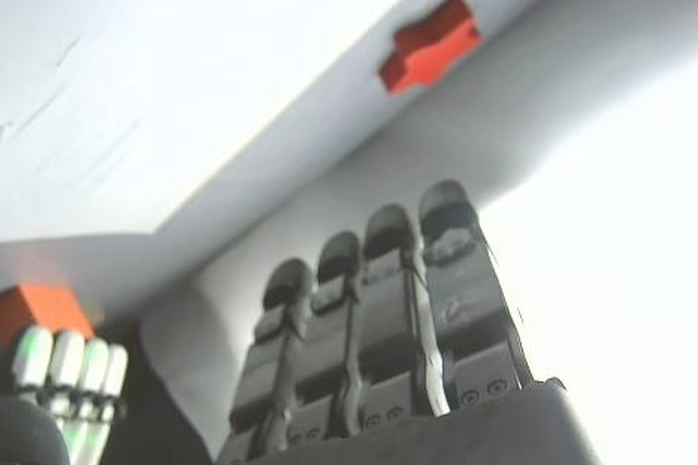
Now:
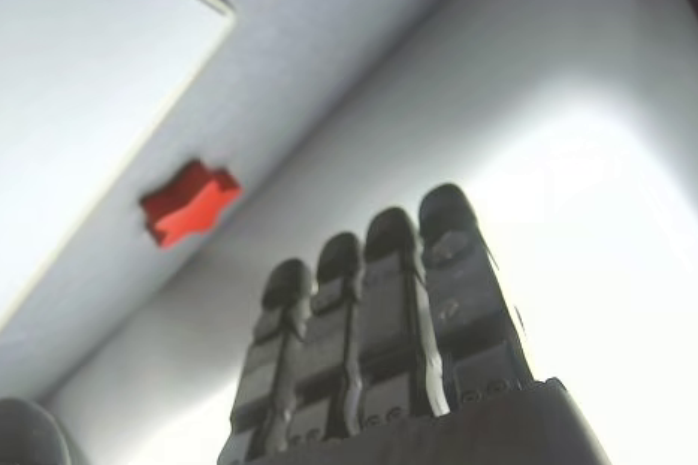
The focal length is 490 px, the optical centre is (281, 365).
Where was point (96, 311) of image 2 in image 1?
[288, 169]
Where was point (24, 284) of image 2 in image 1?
[278, 104]
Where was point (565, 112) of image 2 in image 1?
out of view
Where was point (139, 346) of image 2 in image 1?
[304, 220]
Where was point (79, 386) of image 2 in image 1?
[233, 260]
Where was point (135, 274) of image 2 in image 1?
[337, 131]
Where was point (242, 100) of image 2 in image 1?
out of view
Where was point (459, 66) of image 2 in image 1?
out of view
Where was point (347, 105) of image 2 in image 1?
out of view
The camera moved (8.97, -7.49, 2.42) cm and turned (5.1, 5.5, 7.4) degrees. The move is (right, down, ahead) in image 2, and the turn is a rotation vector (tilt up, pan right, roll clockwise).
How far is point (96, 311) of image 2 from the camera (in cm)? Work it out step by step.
Match in image 1: (288, 169)
Lens distortion: small
Corrected for the turn = (288, 169) rotated by (-5.1, -5.5, -7.4) degrees = (220, 221)
Disparity in x = 220 - 96 = 124 px
Pixels from centre = 220 - 281 = -61 px
Depth = (focal length × move right - pixels from centre × move ahead) / disparity = (490 × 8.97 - (-61) × 2.42) / 124 = (4395.3 - (-147.62)) / 124 = 4542.92 / 124 = 36.6 cm
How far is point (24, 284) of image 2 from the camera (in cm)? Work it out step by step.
Match in image 1: (278, 104)
Lens distortion: small
Corrected for the turn = (278, 104) rotated by (-5.1, -5.5, -7.4) degrees = (202, 161)
Disparity in x = 202 - 24 = 178 px
Pixels from centre = 202 - 281 = -79 px
Depth = (focal length × move right - pixels from centre × move ahead) / disparity = (490 × 8.97 - (-79) × 2.42) / 178 = (4395.3 - (-191.18)) / 178 = 4586.48 / 178 = 25.8 cm
